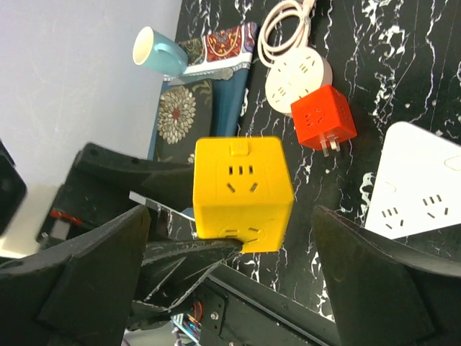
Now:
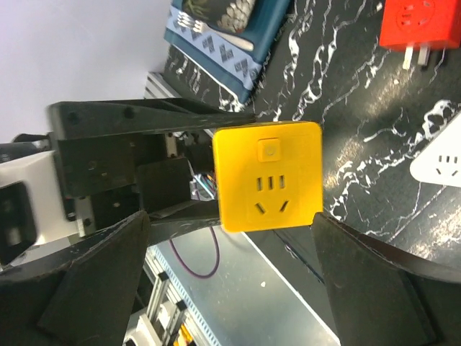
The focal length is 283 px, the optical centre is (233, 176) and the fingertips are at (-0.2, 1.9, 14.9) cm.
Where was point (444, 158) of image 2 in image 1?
[386, 212]
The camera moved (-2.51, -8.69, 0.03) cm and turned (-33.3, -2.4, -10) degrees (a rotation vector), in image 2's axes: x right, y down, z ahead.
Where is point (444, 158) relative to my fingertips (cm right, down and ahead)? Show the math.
In image 1: (386, 212)
Lens distortion: small
Corrected for the turn = (386, 212) rotated by (33.3, 2.4, 10) degrees = (420, 69)
Shift in y = 69 - 158 = -89 px
Pixels from centre = 69 - 176 = -107 px
Depth = (focal length * move down - pixels from centre * move ahead) / shift = (283 * (-8.69) - (-107) * 0.03) / (-89) = (-2459.27 - (-3.21)) / (-89) = -2456.06 / (-89) = 27.6 cm
Right of the camera ≈ 20.9 cm
Down from the camera ≈ -1.8 cm
Offset = (right, down, depth) - fingertips = (20.9, -1.8, 27.6) - (-0.2, 1.9, 14.9) = (21.1, -3.7, 12.7) cm
Between the fingers? no
